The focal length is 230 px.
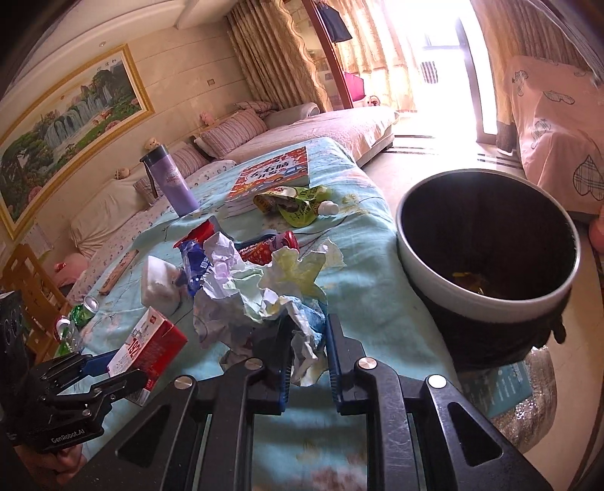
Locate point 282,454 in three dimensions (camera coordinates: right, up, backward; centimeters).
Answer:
(-1.6, -12.6, -11.0)

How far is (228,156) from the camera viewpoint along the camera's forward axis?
1.878 metres

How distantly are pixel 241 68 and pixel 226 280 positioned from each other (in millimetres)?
3290

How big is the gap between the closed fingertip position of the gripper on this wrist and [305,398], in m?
0.057

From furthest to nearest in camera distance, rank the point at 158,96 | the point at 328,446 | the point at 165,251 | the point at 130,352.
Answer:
the point at 158,96 → the point at 165,251 → the point at 130,352 → the point at 328,446

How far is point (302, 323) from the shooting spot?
94mm

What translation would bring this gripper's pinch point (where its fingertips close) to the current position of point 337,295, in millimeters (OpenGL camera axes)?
(25, 6, -64)

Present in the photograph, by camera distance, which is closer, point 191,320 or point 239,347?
point 239,347

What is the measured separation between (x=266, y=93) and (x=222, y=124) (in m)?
0.872

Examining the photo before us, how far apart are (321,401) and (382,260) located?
12.3 centimetres

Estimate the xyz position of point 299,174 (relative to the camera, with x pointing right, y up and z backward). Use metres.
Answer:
(-0.012, 0.143, -0.374)

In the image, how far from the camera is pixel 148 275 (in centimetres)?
23.0

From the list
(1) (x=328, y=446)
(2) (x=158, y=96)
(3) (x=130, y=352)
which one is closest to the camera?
(1) (x=328, y=446)

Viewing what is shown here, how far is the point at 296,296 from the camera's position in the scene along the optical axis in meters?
0.112

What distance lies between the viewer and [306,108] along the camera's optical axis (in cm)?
200.8

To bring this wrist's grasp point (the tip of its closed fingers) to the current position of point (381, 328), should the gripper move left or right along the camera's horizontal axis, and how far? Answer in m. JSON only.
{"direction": "right", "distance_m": 0.052}

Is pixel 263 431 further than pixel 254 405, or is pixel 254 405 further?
pixel 263 431

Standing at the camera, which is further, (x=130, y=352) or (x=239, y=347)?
(x=130, y=352)

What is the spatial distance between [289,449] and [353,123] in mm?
1651

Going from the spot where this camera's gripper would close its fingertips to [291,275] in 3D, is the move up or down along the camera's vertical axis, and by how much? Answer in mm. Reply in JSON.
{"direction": "up", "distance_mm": 28}

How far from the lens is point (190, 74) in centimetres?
180.6

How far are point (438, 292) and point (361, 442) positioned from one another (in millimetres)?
114

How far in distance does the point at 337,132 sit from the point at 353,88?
217.5 centimetres

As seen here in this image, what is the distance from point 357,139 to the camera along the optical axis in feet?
4.295

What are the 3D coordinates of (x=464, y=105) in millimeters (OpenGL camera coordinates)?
(2012, 1958, -1948)

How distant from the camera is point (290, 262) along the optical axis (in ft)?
0.372

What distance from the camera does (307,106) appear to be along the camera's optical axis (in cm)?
202.2
